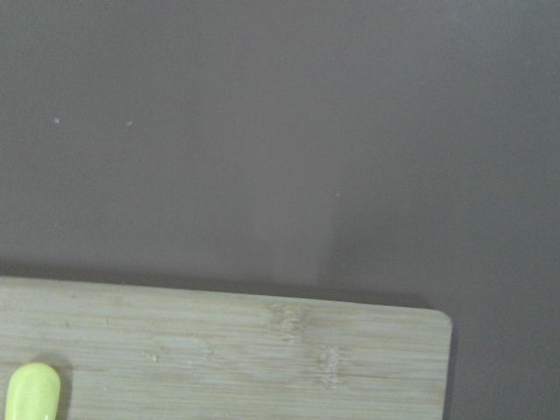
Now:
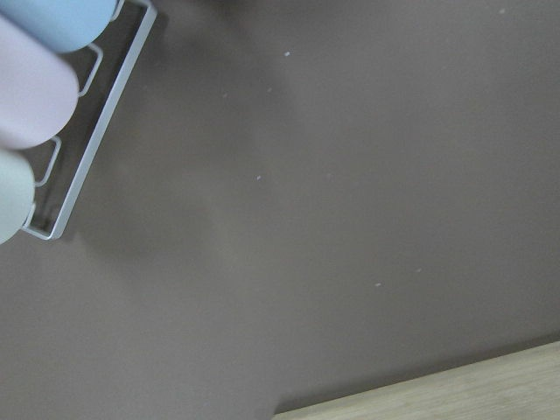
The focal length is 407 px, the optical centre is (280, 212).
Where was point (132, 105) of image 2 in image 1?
out of view
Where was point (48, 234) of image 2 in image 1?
out of view
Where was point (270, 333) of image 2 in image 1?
out of view
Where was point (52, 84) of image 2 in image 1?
out of view
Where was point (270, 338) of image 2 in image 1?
out of view
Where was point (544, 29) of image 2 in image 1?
out of view
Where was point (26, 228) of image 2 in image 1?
out of view
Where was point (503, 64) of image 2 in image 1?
out of view
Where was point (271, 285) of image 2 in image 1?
out of view
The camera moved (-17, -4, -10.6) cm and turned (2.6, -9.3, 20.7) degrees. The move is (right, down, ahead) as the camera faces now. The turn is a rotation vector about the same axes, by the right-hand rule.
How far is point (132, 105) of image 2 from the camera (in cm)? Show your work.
In image 1: out of view, so can't triangulate
Depth by eye ≈ 36.0 cm
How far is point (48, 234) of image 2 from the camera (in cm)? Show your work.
In image 1: out of view, so can't triangulate
Depth by eye ≈ 36.3 cm
